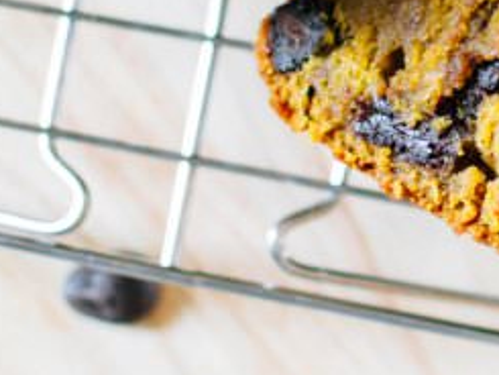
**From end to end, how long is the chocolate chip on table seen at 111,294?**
Around 1.4 cm long.

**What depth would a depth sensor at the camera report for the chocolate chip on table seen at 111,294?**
Somewhere near 33.1 cm.

